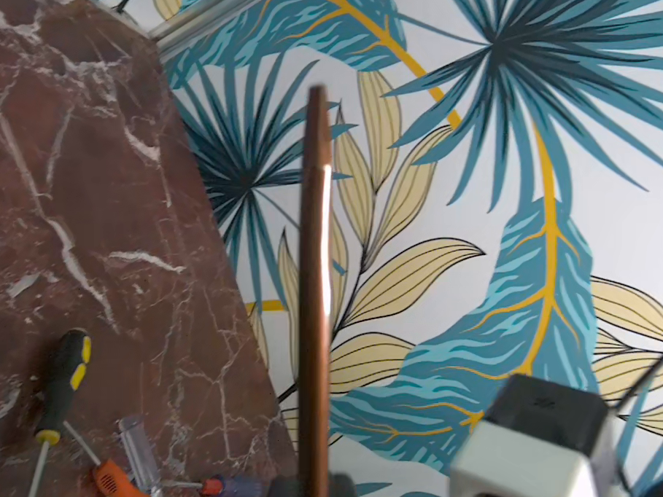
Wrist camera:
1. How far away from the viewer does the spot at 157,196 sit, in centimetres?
around 59.0 centimetres
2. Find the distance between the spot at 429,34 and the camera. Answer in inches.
around 27.4 inches
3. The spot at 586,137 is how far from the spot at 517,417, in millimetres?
around 603 millimetres
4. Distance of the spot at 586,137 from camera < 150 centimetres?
yes
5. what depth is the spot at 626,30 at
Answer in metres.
around 0.633 metres
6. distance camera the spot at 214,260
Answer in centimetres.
around 66.9 centimetres
